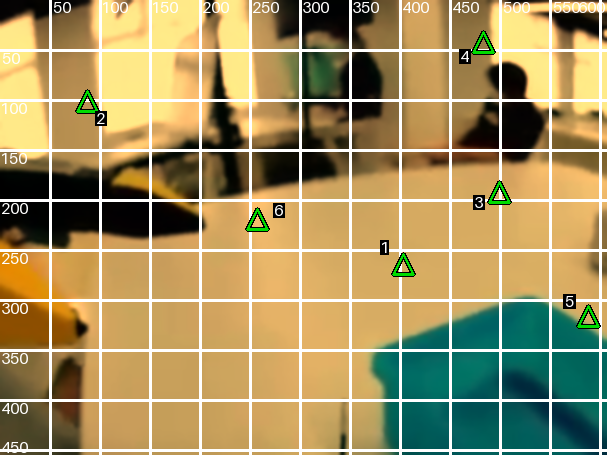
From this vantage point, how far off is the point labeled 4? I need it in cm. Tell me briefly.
Depth: 353.6 centimetres.

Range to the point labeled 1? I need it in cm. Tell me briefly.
The camera is 41.0 centimetres from the point labeled 1.

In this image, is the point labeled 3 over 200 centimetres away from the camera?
No.

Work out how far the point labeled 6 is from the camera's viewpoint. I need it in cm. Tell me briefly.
About 60.7 centimetres from the camera.

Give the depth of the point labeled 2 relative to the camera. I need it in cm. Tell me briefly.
Estimated at 352.3 centimetres.

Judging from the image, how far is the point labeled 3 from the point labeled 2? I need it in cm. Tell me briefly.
Around 389.8 centimetres, point to point.

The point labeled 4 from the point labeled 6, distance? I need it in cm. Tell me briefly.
It comes to 389.4 centimetres.

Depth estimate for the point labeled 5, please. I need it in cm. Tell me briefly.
About 29.4 centimetres from the camera.

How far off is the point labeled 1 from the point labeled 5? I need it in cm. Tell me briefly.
About 18.8 centimetres, straight-line.

